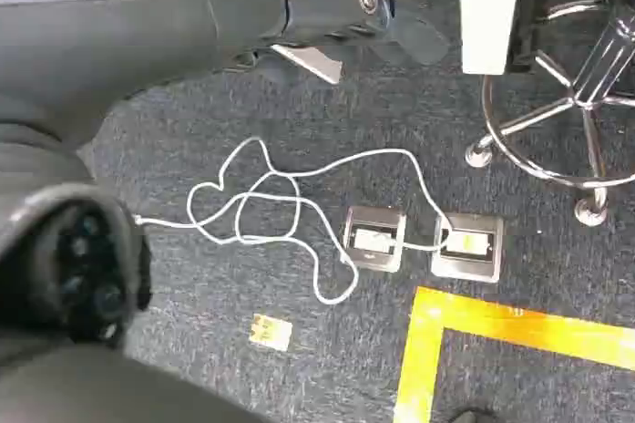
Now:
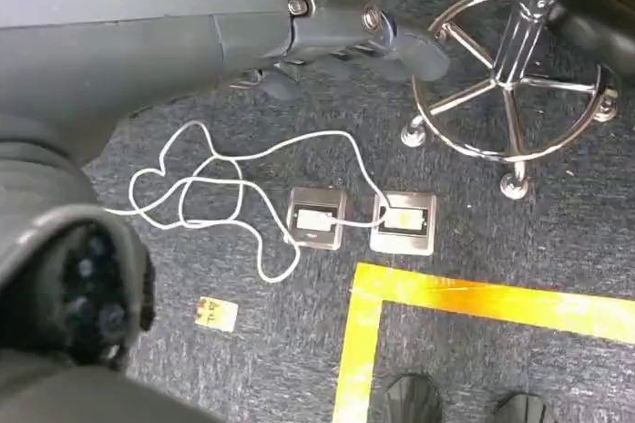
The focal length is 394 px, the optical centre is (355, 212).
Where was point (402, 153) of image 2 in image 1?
[466, 173]
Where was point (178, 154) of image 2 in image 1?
[235, 169]
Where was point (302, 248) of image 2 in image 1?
[359, 269]
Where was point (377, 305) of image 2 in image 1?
[438, 333]
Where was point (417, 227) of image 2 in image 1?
[482, 252]
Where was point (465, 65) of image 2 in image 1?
[536, 82]
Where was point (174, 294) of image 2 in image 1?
[228, 310]
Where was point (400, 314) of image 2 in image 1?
[462, 343]
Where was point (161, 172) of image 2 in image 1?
[219, 187]
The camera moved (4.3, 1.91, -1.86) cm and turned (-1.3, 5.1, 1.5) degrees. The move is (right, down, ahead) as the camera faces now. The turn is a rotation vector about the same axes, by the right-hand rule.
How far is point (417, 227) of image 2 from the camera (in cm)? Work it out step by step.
Same point in image 1: (482, 252)
Lens distortion: small
Corrected for the turn = (482, 252) rotated by (1.3, -5.1, -1.5) degrees = (445, 239)
Disparity in x = 445 - 417 = 28 px
Pixels from centre = 445 - 355 = 90 px
Depth = (focal length * move right - pixels from centre * move ahead) / disparity = (394 * 4.3 - 90 * (-1.86)) / 28 = (1694.2 - (-167.4)) / 28 = 1861.6 / 28 = 66.5 cm
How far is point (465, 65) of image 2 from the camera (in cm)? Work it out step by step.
Same point in image 1: (536, 82)
Lens distortion: small
Corrected for the turn = (536, 82) rotated by (1.3, -5.1, -1.5) degrees = (493, 73)
Disparity in x = 493 - 465 = 28 px
Pixels from centre = 493 - 355 = 138 px
Depth = (focal length * move right - pixels from centre * move ahead) / disparity = (394 * 4.3 - 138 * (-1.86)) / 28 = (1694.2 - (-256.68)) / 28 = 1950.88 / 28 = 69.7 cm
